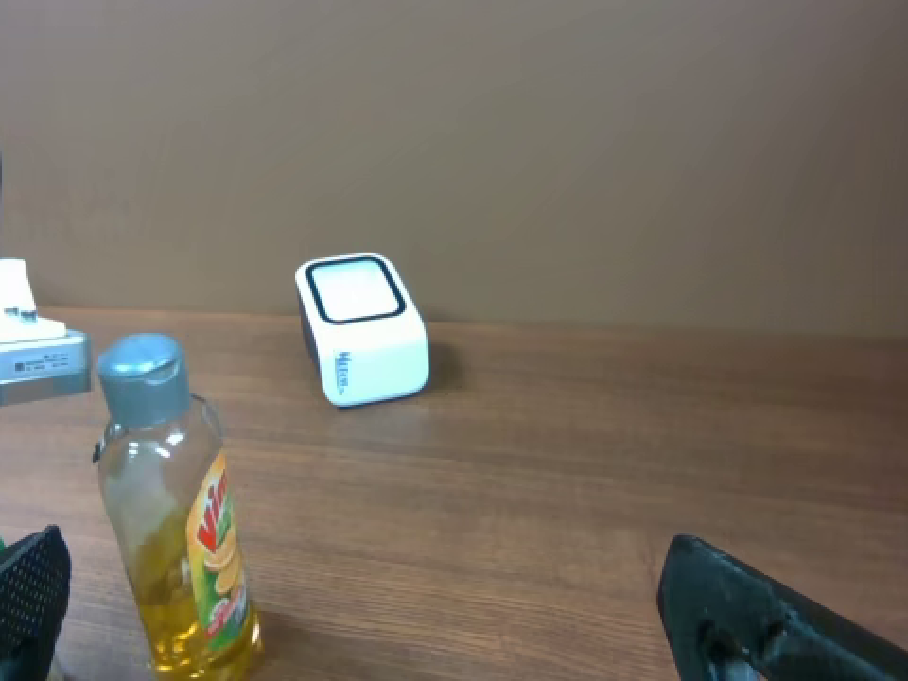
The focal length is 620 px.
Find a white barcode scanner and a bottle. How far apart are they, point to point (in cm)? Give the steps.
White barcode scanner: at (364, 328), depth ≈ 48.3 cm
Bottle: at (163, 466), depth ≈ 22.6 cm
Offset in the image plane ≈ 9.2 cm
Depth offset = 48.3 - 22.6 = 25.7 cm
Total distance = sqrt(offset in the image plane^2 + depth offset^2) = sqrt(9.2^2 + 25.7^2) = 27.3 cm
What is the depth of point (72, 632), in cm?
30.8
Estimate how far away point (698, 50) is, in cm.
48.0
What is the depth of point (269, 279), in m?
0.655
